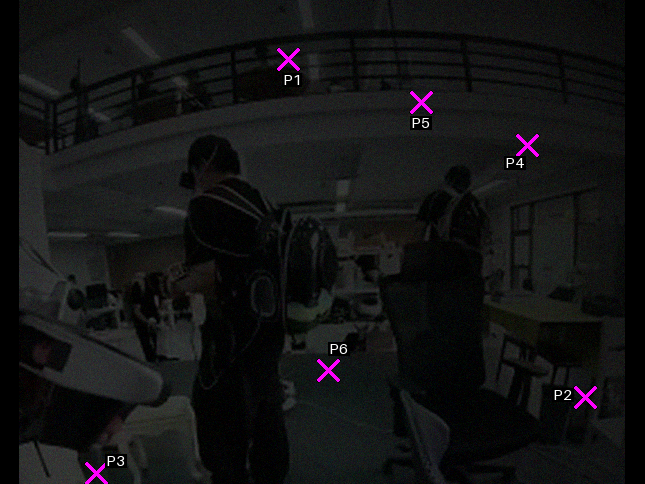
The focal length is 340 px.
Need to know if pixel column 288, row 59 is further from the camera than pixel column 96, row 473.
yep
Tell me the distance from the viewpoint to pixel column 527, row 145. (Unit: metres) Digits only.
3.78
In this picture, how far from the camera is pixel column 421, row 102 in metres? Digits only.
3.58
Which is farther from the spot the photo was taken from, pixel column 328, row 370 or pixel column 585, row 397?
pixel column 328, row 370
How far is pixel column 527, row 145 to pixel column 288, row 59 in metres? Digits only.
2.91
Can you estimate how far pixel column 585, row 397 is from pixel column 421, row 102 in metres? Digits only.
3.06
